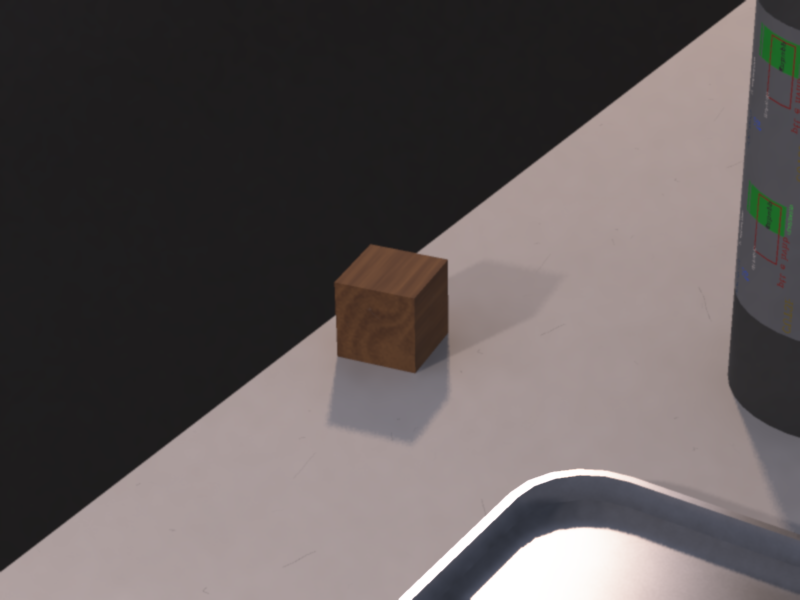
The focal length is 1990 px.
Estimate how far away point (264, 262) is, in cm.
118.2
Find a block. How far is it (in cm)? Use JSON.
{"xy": [392, 308], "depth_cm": 76.0}
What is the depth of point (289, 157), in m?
1.176
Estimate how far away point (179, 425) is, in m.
1.149
